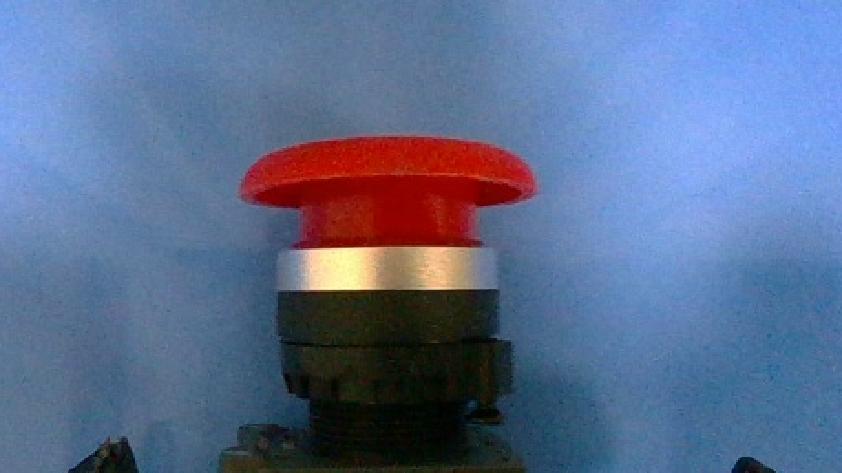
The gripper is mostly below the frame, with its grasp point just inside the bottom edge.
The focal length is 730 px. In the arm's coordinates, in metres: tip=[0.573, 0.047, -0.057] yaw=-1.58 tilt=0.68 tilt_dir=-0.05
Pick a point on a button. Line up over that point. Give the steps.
Button: at (388, 395)
Going straight down, the gripper lands at: (417, 450)
Gap right in the picture ≈ -0.006 m
Gap up in the picture ≈ 0.007 m
Picture right, in the arm's axes = (cos(yaw), sin(yaw)) = (cos(-1.58), sin(-1.58)) = (-0.009, -1.000)
Picture up, in the arm's axes = (-sin(yaw), cos(yaw)) = (1.000, -0.009)
Move = gap right · picture right + gap up · picture up = -0.006 · (-0.009, -1.000) + 0.007 · (1.000, -0.009) = (0.007, 0.006) m
Goal = tip + move = (0.573, 0.047) + (0.007, 0.006) = (0.580, 0.053) m
Distance to move = √(0.007² + 0.006²) = 0.009 m
Lined up before moving (within 0.02 m)? 0.009 < 0.02, so yes
